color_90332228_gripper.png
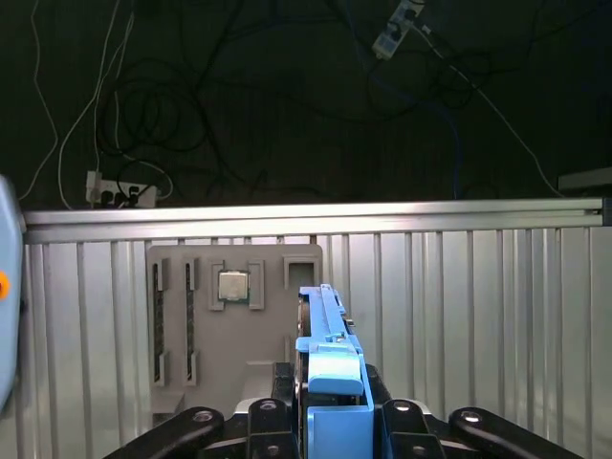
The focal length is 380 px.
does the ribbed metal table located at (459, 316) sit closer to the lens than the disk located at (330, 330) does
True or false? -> false
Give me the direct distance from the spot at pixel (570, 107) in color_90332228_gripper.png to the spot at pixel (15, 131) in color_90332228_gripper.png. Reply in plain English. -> approx 192.6 cm
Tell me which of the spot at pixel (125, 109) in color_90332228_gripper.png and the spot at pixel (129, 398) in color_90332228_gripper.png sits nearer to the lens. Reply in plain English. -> The spot at pixel (129, 398) in color_90332228_gripper.png is closest.
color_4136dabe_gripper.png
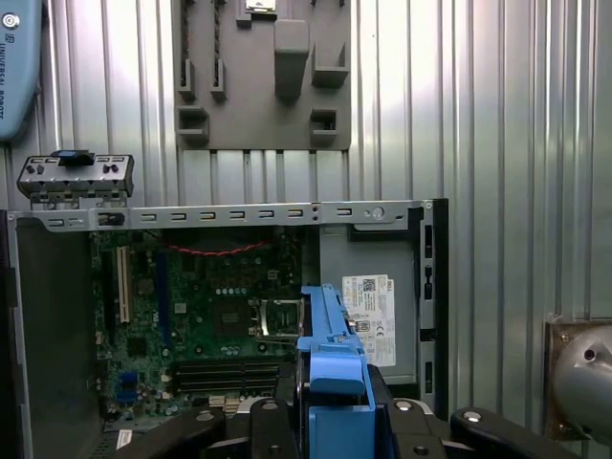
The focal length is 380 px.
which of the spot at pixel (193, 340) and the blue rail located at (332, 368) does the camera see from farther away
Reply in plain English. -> the spot at pixel (193, 340)
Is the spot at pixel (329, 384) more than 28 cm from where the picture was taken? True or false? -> false
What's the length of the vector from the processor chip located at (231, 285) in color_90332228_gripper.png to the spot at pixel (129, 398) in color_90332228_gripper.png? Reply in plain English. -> That's roughly 19.1 cm.
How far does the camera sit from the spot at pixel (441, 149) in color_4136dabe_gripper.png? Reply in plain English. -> Depth: 47.2 cm.
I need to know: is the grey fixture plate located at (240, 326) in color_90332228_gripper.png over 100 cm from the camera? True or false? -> false
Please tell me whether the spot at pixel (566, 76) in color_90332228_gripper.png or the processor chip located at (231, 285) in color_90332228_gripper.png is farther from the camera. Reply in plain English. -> The spot at pixel (566, 76) in color_90332228_gripper.png.
